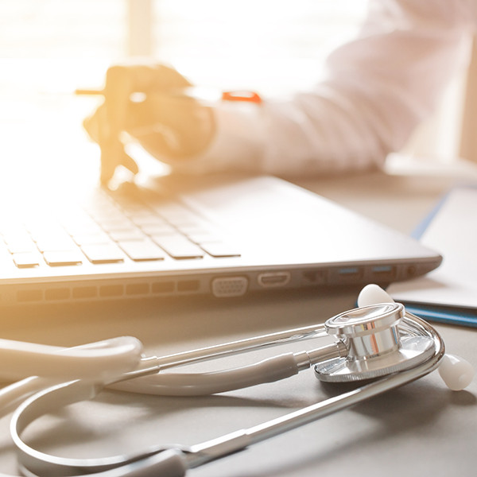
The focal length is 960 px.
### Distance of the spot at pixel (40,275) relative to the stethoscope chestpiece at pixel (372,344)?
13.8 cm.

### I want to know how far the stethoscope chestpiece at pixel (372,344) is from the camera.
34.3 cm.

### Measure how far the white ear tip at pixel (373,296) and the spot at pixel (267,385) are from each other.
5.4 cm.

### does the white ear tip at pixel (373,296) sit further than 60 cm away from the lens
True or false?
False.

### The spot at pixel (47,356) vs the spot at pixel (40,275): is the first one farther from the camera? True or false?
False.

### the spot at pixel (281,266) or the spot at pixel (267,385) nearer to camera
The spot at pixel (267,385).

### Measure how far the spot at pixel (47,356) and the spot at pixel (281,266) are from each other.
14.1 cm.

